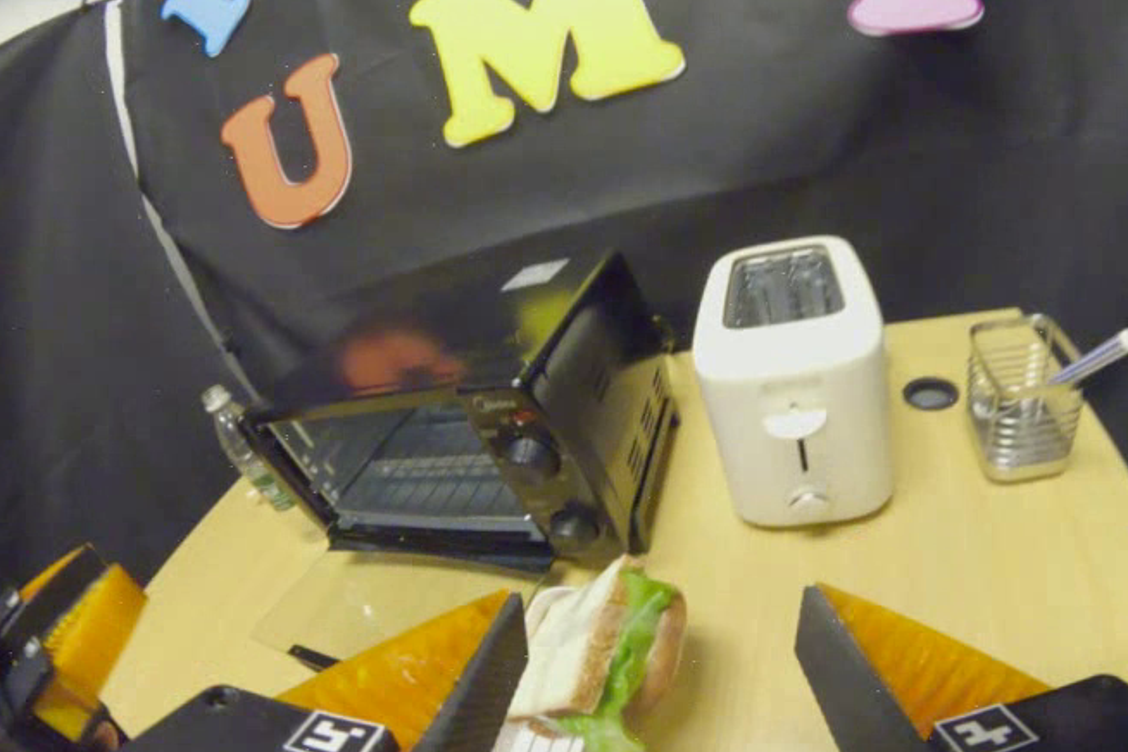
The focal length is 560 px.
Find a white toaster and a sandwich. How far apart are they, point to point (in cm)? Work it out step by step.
White toaster: at (790, 330), depth ≈ 32.2 cm
Sandwich: at (606, 626), depth ≈ 22.6 cm
Difference across the image ≈ 19.0 cm
Depth difference = 32.2 − 22.6 = 9.6 cm
Distance = √(difference across the image² + depth difference²) = √(19.0² + 9.6²) = 21.3 cm
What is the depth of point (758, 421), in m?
0.321
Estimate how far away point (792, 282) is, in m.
0.406
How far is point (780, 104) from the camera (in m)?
0.561
